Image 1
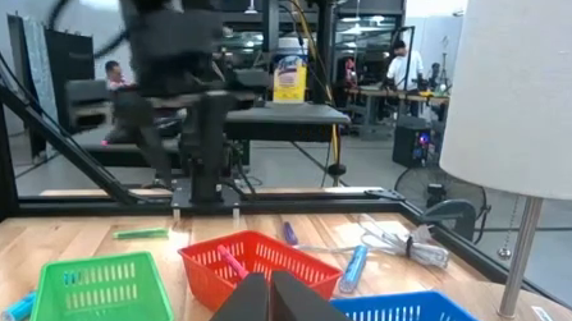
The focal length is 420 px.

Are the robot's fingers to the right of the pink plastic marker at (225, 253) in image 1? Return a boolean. true
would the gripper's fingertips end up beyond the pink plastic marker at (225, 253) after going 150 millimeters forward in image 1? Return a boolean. false
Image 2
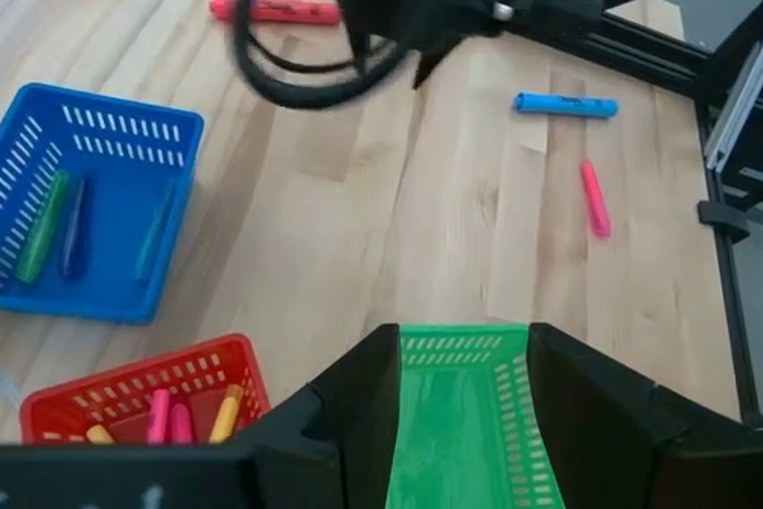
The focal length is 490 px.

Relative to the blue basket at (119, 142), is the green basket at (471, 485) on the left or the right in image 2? right
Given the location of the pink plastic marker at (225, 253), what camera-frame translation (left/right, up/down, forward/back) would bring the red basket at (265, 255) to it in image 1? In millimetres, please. 49 millimeters left; 3 millimeters up; 12 millimeters back
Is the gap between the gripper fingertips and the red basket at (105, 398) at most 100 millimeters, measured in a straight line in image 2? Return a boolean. false
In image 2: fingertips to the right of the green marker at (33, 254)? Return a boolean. true
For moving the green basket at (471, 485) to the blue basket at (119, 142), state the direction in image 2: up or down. up
